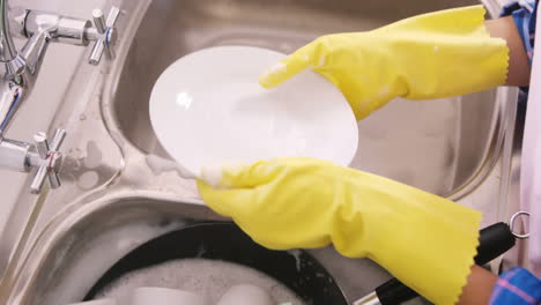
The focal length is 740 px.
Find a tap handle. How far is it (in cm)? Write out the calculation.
Location: (47, 161)
Endpoints: (37, 193), (57, 129)
Apparent span = √((57 - 37)² + (193 - 129)²) = 67 px
True span ≈ 6.5 cm
Distance from the camera = focal length · true span / apparent span = 740 · 6.5 / 67 = 71.8 cm
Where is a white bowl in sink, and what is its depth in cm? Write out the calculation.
Location: (246, 111)
Endpoints: (152, 99), (355, 125)
Apparent span = √((355 - 152)² + (125 - 99)²) = 205 px
True span ≈ 22.0 cm
Distance from the camera = focal length · true span / apparent span = 740 · 22.0 / 205 = 79.4 cm
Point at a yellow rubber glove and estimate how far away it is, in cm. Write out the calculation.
Location: (404, 59)
Endpoints: (260, 77), (508, 50)
Apparent span = √((508 - 260)² + (77 - 50)²) = 249 px
True span ≈ 27.4 cm
Distance from the camera = focal length · true span / apparent span = 740 · 27.4 / 249 = 81.4 cm
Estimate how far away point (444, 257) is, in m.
0.691
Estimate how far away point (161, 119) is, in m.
0.752
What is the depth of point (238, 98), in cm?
80.7
